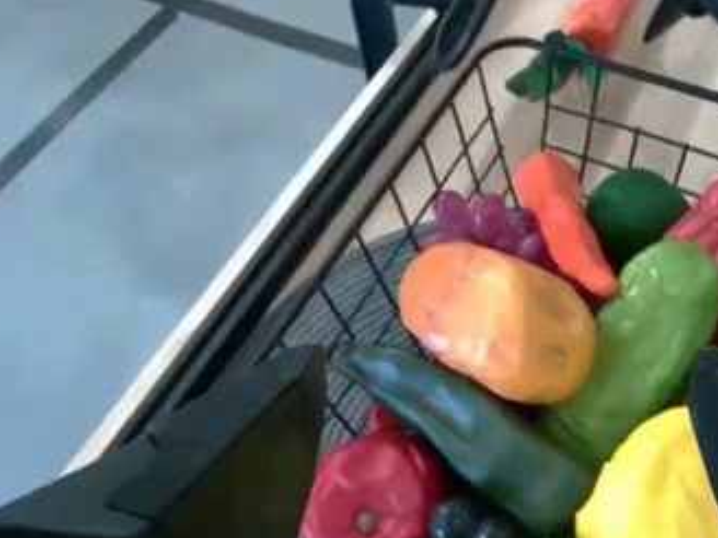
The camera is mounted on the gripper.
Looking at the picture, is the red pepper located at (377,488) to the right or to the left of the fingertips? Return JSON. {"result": "left"}
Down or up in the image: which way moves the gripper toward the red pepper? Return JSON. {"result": "down"}
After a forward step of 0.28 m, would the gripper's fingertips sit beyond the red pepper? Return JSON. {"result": true}
